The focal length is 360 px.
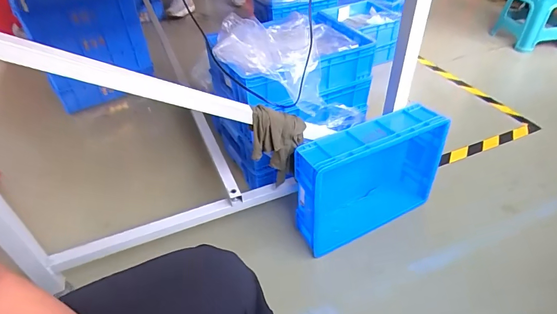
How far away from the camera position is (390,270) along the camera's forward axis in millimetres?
882

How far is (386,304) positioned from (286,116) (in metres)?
0.488

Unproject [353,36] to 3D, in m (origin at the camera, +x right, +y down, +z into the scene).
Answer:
(0.211, -0.338, 0.999)

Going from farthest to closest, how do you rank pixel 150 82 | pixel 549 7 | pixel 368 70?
1. pixel 549 7
2. pixel 368 70
3. pixel 150 82

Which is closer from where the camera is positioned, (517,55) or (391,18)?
(391,18)

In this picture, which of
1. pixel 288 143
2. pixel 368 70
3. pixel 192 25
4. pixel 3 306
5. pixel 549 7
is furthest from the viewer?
pixel 192 25

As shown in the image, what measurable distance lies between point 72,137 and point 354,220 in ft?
4.092

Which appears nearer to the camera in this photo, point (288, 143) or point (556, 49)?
point (288, 143)

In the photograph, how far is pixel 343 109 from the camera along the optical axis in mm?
997

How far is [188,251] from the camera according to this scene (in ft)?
1.397

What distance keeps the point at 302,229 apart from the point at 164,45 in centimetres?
153.4

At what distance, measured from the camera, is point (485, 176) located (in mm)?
1156

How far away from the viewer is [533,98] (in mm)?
1853

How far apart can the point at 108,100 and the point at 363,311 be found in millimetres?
1347

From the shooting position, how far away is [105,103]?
1.579 m

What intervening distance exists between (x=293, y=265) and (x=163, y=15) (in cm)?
202.8

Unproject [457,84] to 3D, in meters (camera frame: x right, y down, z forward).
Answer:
(0.778, -0.313, 1.545)

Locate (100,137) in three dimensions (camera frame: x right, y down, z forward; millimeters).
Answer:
(-767, -82, 1534)

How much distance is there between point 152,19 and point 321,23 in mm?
1511

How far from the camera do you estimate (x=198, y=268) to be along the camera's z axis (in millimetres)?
419

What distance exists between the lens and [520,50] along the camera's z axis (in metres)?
1.728

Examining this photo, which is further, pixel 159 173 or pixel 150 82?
pixel 159 173

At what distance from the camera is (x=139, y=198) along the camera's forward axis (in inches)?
57.16
